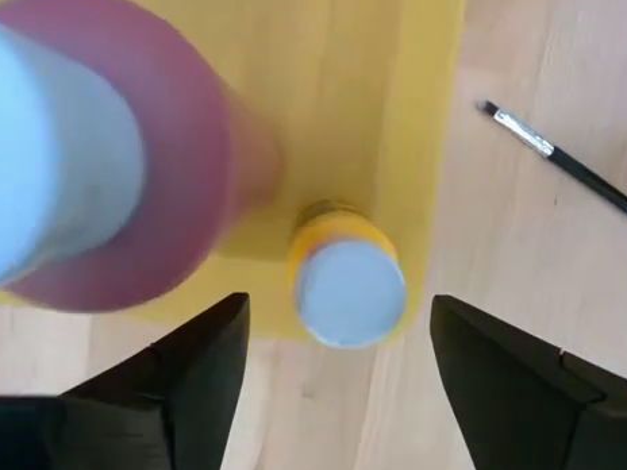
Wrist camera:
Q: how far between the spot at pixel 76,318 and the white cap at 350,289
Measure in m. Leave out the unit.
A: 0.166
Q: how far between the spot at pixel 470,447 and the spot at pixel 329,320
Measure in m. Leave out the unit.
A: 0.040
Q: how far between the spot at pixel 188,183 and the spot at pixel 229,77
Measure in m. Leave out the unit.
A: 0.144
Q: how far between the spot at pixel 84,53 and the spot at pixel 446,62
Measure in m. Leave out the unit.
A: 0.171
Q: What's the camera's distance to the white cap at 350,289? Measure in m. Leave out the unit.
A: 0.105
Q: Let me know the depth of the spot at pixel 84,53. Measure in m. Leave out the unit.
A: 0.058
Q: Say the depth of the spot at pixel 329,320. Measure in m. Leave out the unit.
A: 0.106
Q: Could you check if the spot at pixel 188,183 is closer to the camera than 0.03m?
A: No.
